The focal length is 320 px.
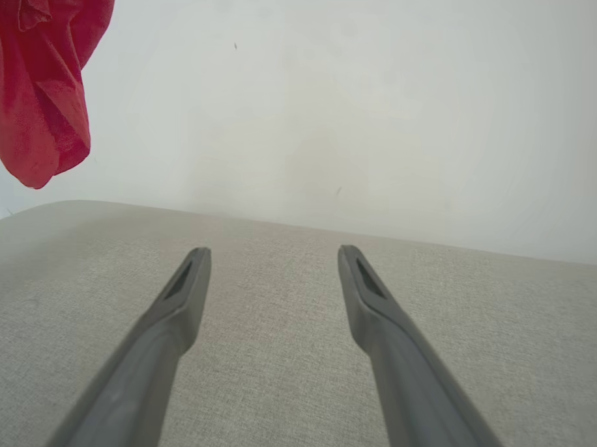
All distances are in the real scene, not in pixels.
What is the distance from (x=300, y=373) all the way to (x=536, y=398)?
15.4cm

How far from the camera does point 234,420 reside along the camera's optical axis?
0.619 feet

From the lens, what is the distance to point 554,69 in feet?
1.44

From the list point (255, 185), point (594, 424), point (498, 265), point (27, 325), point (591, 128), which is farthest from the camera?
point (255, 185)

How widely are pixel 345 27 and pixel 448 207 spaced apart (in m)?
0.33

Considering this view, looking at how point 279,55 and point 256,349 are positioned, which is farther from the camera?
point 279,55

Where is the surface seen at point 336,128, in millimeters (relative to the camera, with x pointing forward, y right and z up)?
(557, 64, 161)

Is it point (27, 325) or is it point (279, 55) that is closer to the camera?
point (27, 325)

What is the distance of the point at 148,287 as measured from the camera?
304mm

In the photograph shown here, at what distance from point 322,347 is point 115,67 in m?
0.69

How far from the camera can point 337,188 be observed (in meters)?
0.60

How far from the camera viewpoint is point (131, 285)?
30.7 centimetres

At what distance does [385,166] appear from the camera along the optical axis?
1.819 feet

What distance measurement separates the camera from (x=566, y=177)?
0.48m

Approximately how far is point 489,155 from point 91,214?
2.043 ft

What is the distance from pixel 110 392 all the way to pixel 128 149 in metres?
0.76

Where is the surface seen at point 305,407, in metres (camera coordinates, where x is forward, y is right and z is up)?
(0.195, 0.005, -0.117)

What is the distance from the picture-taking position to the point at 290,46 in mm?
529

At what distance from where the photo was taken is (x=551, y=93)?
449 mm

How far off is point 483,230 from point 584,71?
24.9cm

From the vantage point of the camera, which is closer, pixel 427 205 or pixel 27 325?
pixel 27 325

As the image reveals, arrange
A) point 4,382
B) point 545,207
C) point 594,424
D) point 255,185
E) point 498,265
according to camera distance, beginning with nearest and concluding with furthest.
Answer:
point 594,424 → point 4,382 → point 498,265 → point 545,207 → point 255,185

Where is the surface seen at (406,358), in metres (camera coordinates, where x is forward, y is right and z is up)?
(0.069, 0.024, -0.030)
